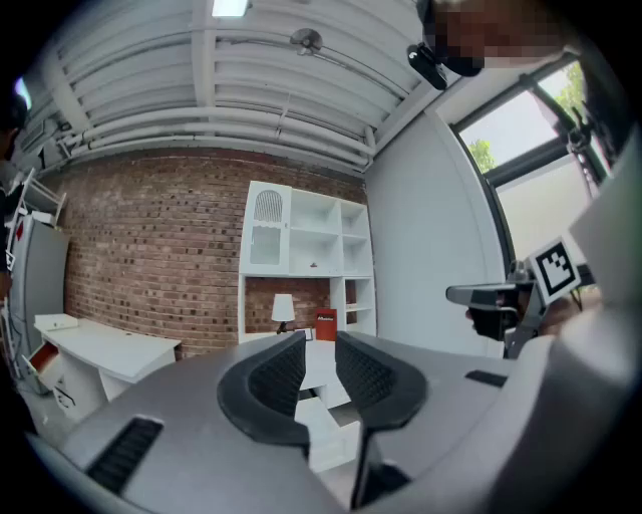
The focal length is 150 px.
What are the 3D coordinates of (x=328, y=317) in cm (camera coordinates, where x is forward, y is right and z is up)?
(114.5, 5.6, -48.3)

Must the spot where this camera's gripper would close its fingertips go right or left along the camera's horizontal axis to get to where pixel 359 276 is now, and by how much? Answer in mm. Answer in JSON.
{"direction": "right", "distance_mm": 294}

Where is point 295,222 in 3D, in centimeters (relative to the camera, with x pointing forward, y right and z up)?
(131.1, -23.0, 30.3)

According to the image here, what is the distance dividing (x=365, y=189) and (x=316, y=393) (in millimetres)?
2128

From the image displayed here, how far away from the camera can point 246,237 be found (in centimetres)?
88.6

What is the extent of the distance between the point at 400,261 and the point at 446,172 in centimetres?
90.0

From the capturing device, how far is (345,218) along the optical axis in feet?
5.064

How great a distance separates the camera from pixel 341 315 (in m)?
1.095

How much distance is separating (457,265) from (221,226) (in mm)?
1880

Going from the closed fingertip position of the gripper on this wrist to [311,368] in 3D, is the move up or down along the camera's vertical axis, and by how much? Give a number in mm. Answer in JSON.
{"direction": "down", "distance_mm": 538}

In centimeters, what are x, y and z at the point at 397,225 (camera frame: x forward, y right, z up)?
(141.8, 76.9, 31.5)

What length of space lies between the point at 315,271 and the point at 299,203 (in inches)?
24.70

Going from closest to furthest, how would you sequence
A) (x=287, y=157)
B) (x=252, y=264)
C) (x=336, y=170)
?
(x=252, y=264)
(x=287, y=157)
(x=336, y=170)

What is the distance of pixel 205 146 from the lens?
1.166m

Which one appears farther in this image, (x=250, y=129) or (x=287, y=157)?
(x=287, y=157)

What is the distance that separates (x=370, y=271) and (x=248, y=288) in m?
1.014

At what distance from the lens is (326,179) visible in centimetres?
165.5

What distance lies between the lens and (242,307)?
0.885 m

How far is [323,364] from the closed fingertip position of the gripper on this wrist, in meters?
0.826

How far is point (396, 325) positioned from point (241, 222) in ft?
5.590

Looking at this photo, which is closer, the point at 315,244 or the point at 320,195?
the point at 320,195

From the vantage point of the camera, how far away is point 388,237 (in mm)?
1512

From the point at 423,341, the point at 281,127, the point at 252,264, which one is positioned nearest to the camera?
the point at 252,264

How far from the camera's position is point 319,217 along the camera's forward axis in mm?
1416

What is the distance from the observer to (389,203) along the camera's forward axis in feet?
5.011

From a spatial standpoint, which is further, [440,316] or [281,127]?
[281,127]

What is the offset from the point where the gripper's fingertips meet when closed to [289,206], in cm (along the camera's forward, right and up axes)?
(92.9, -23.7, 41.3)
